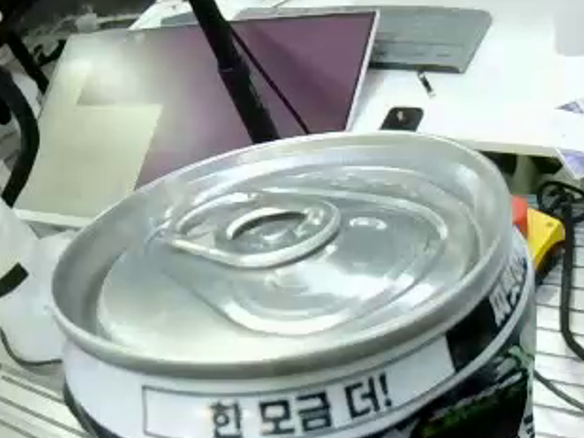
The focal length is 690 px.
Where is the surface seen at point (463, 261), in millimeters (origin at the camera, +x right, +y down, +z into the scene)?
(25, 6, 96)

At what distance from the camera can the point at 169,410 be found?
0.087 m

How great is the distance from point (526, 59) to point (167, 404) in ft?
2.444

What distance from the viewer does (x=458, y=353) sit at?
89mm

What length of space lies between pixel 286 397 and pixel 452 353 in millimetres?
23

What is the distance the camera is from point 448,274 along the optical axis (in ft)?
0.310

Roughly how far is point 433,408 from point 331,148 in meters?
0.059

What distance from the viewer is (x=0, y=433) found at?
65.4 cm

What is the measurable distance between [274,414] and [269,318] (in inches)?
0.55

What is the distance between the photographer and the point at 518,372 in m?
0.096

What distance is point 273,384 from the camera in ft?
0.278

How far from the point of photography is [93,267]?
0.111m

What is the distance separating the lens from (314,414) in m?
0.084

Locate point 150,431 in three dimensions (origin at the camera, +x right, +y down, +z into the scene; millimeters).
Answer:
(-19, 28, 87)

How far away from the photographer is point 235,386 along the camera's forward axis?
0.085 meters

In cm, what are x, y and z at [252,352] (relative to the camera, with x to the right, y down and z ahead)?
(-0.5, 1.7, 8.7)
